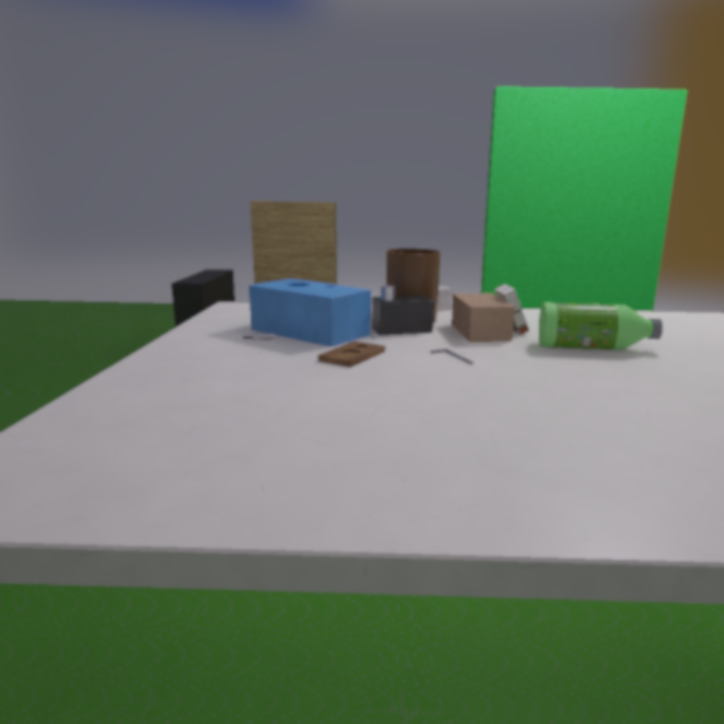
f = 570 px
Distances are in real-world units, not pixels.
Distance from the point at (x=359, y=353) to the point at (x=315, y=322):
10.4 centimetres
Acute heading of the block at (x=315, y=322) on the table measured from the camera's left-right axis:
38°
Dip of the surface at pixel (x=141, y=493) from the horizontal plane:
0°
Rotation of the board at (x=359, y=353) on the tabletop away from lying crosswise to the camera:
58°
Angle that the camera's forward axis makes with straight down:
73°
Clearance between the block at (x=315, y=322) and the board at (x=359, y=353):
2.2 centimetres
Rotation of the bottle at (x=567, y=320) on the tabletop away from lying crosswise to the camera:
8°
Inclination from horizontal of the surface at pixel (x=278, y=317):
90°
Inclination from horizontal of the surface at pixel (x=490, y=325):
90°
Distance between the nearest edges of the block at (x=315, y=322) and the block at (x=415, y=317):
1.2 centimetres
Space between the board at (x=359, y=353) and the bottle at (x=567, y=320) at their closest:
22.0 centimetres
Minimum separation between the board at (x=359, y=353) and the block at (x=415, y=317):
7.3 centimetres
